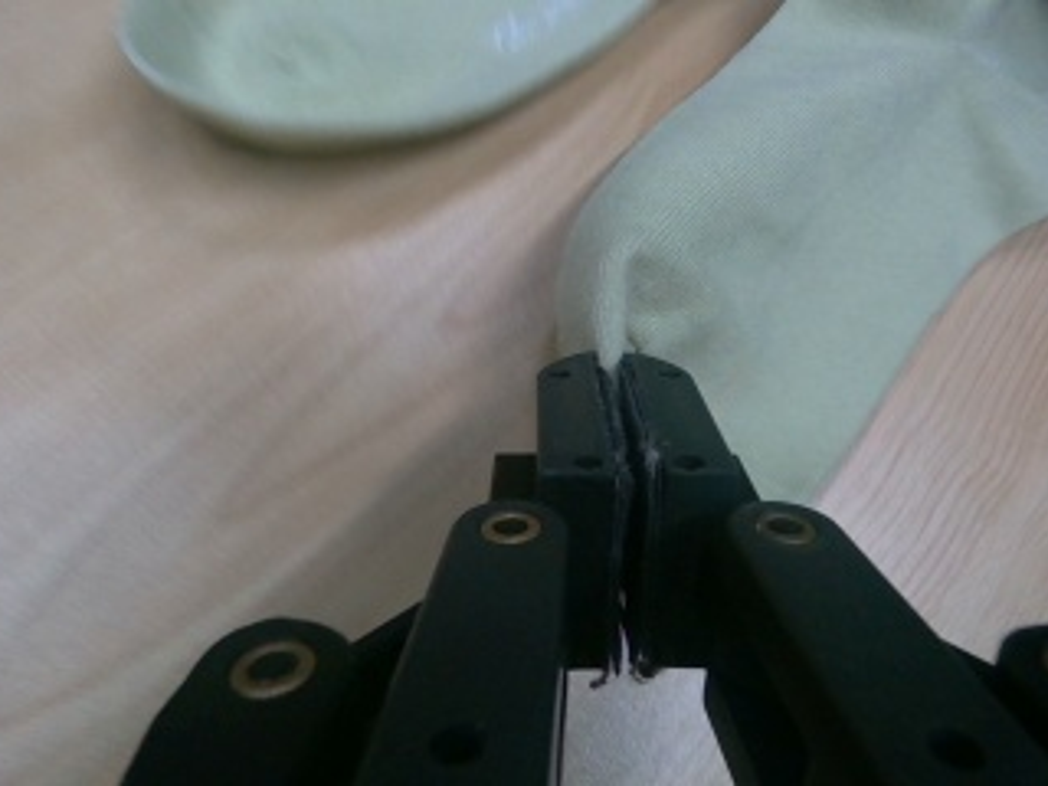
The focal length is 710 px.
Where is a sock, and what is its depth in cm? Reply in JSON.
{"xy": [905, 122], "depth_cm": 16.5}
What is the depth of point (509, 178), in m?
0.15
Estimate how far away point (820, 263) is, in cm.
14.7
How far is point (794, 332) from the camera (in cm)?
13.8
